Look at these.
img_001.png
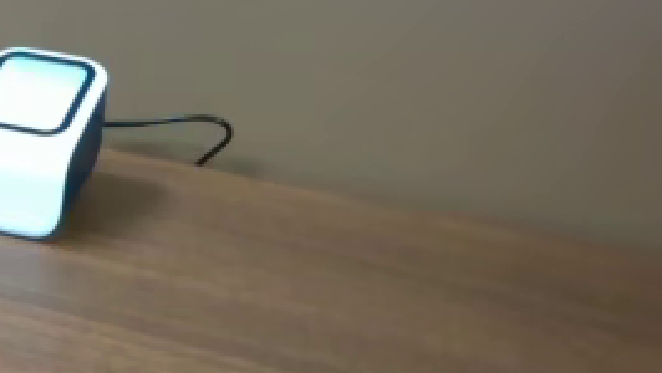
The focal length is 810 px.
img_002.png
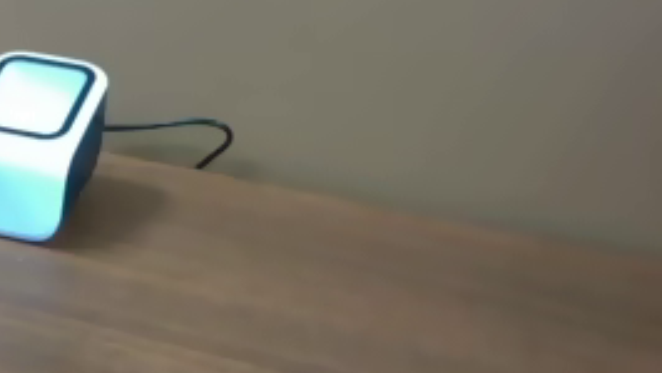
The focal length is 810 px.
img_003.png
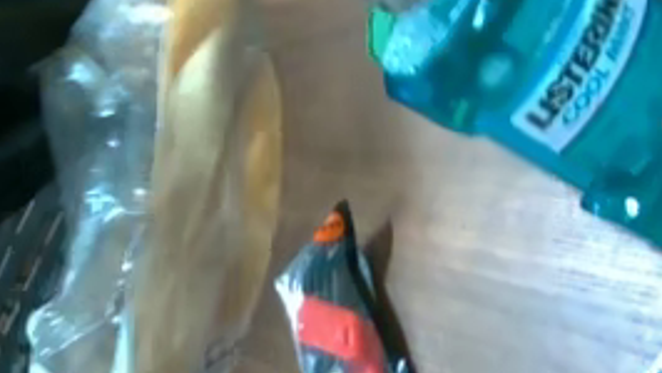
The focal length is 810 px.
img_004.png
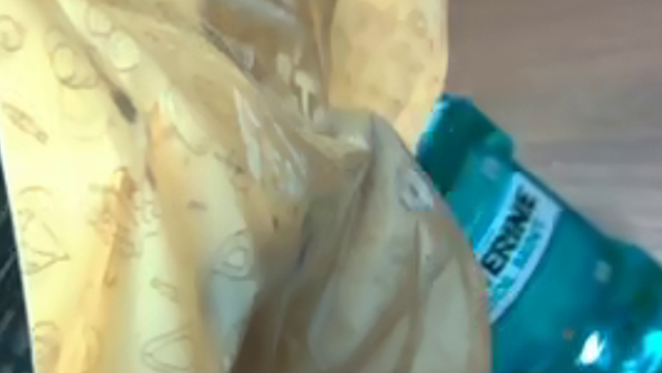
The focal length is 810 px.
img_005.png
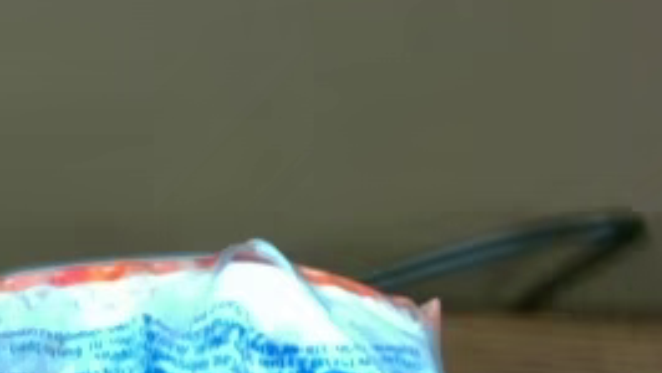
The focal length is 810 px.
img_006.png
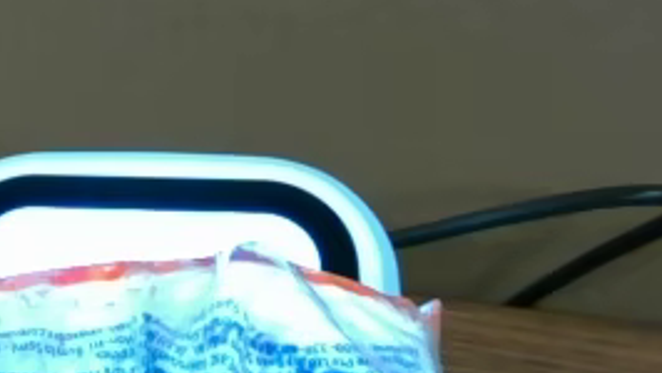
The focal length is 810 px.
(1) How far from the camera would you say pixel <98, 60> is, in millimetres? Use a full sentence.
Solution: Along the camera's viewing axis, pixel <98, 60> is 225 millimetres out.
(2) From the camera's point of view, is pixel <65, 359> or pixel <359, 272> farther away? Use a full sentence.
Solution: When pixel <359, 272> and pixel <65, 359> are compared by camera distance, the farther is pixel <359, 272>.
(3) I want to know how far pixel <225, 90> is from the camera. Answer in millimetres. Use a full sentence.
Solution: From the lens, pixel <225, 90> is about 232 millimetres away.
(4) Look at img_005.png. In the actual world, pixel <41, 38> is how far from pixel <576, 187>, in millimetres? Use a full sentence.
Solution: Measured in 3D, the distance from pixel <41, 38> to pixel <576, 187> is 168 millimetres.
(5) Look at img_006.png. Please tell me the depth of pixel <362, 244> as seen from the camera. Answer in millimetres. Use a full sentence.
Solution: The photo places pixel <362, 244> at a depth of 152 millimetres.
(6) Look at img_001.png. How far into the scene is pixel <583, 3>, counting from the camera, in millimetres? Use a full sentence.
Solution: The distance from the camera to pixel <583, 3> is 607 millimetres.
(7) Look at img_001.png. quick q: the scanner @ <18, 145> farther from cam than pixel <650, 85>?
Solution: no
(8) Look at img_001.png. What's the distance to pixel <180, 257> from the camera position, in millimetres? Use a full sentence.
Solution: The depth at pixel <180, 257> is 509 millimetres.
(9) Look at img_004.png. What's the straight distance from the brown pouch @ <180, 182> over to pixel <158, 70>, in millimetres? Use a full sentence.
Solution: The brown pouch @ <180, 182> and pixel <158, 70> are 15 millimetres apart.
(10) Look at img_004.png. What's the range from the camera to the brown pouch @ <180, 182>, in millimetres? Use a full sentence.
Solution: The photo places the brown pouch @ <180, 182> at a depth of 92 millimetres.
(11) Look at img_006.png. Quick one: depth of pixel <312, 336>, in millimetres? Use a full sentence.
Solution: Relative to the camera, pixel <312, 336> sits at a depth of 74 millimetres.
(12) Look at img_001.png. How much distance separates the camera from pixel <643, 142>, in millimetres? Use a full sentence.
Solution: The distance between the lens and pixel <643, 142> is 646 millimetres.
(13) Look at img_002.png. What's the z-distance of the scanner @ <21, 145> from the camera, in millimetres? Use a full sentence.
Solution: The scanner @ <21, 145> is at a depth of 475 millimetres.
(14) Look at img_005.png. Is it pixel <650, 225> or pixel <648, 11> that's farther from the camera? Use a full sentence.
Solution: Comparing pixel <648, 11> and pixel <650, 225>, the more distant object is pixel <650, 225>.
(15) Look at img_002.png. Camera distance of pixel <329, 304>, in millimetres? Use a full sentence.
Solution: Relative to the camera, pixel <329, 304> sits at a depth of 501 millimetres.
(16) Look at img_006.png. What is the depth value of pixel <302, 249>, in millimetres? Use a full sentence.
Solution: The camera sees pixel <302, 249> at a depth of 149 millimetres.
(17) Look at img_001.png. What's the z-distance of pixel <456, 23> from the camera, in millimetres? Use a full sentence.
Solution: The photo places pixel <456, 23> at a depth of 615 millimetres.
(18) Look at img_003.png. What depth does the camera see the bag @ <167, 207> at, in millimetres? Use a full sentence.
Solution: The photo places the bag @ <167, 207> at a depth of 132 millimetres.
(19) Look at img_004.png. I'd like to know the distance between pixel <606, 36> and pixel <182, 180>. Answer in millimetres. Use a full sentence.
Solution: Measured point to point, pixel <606, 36> and pixel <182, 180> are 398 millimetres apart.
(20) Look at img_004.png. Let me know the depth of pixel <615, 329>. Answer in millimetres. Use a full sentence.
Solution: Measured from the camera, pixel <615, 329> is 307 millimetres away.
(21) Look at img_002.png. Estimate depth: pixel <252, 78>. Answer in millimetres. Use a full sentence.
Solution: Measured from the camera, pixel <252, 78> is 636 millimetres away.
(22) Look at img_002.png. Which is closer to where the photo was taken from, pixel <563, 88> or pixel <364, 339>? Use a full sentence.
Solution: Measured from the camera, the closer of pixel <563, 88> and pixel <364, 339> is pixel <364, 339>.
